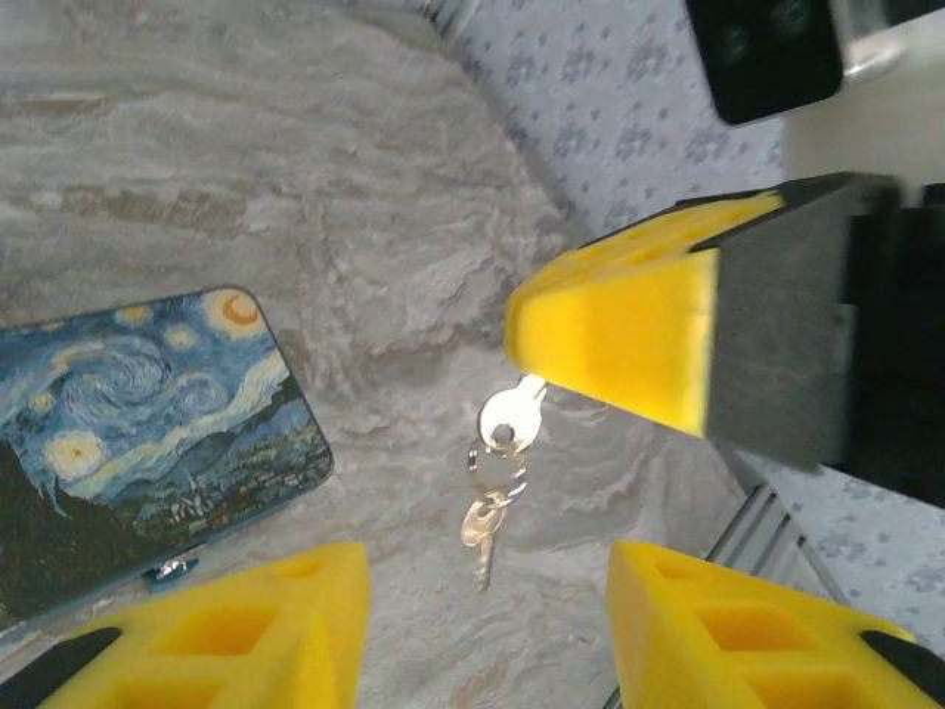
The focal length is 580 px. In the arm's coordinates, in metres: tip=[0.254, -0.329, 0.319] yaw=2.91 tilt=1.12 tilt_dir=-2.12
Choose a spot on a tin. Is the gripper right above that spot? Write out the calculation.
Tin: at (135, 429)
Where the gripper would land: (180, 682)
Error right in the image ≈ -0.060 m
Error up in the image ≈ 0.102 m
Image right, in the arm's axes = (cos(yaw), sin(yaw)) = (cos(2.91), sin(2.91)) = (-0.973, 0.230)
Image up, in the arm's axes = (-sin(yaw), cos(yaw)) = (-0.230, -0.973)
Move = error right * image right + error up * image up = -0.060 * (-0.973, 0.230) + 0.102 * (-0.230, -0.973) = (0.035, -0.113) m
Target = tip + move = (0.254, -0.329) + (0.035, -0.113) = (0.289, -0.442) m
Length of the move = sqrt(0.035^2 + (-0.113)^2) = 0.118 m
Lined up (within 0.02 m)? 0.118 >= 0.02, so no
